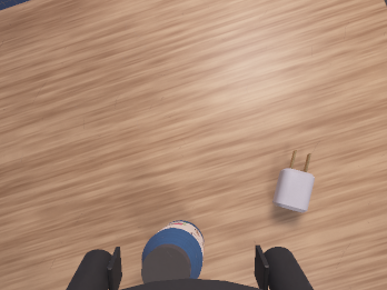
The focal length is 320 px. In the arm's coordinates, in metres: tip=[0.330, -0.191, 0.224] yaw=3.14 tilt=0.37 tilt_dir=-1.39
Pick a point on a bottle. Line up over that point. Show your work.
Bottle: pixel (172, 255)
Going straight down, the gripper lands at: (200, 221)
Gap right in the image ≈ -0.014 m
Gap up in the image ≈ -0.011 m
Image right, in the arm's axes = (cos(yaw), sin(yaw)) = (cos(3.14), sin(3.14)) = (-1.000, 0.002)
Image up, in the arm's axes = (-sin(yaw), cos(yaw)) = (-0.002, -1.000)
Move = gap right × image right + gap up × image up = -0.014 × (-1.000, 0.002) + (-0.011) × (-0.002, -1.000) = (0.014, 0.011) m
Target = tip + move = (0.330, -0.191) + (0.014, 0.011) = (0.344, -0.180) m
Distance to move = √(0.014² + 0.011²) = 0.018 m
Lined up to begin with (within 0.02 m)? 0.018 < 0.02, so yes
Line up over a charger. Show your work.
Charger: pixel (293, 187)
Going straight down, the gripper lands at: (200, 221)
Gap right in the image ≈ 0.081 m
Gap up in the image ≈ 0.030 m
Image right, in the arm's axes = (cos(yaw), sin(yaw)) = (cos(3.14), sin(3.14)) = (-1.000, 0.002)
Image up, in the arm's axes = (-sin(yaw), cos(yaw)) = (-0.002, -1.000)
Move = gap right × image right + gap up × image up = 0.081 × (-1.000, 0.002) + 0.030 × (-0.002, -1.000) = (-0.081, -0.030) m
Target = tip + move = (0.330, -0.191) + (-0.081, -0.030) = (0.249, -0.221) m
Distance to move = √((-0.081)² + (-0.030)²) = 0.086 m
Lined up to begin with (within 0.02 m)? 0.086 ≥ 0.02, so no
